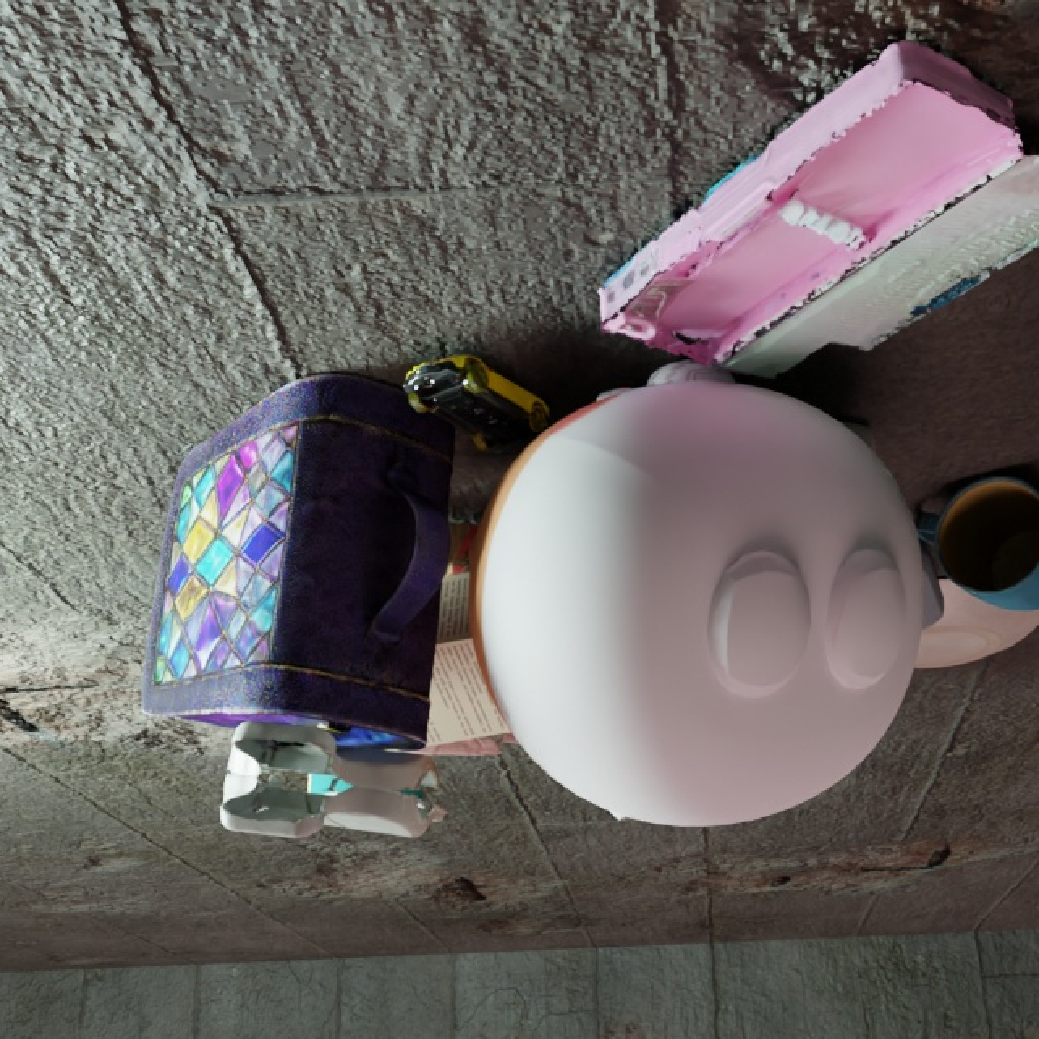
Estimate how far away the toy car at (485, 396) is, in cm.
87.8
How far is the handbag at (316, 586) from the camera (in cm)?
91.0
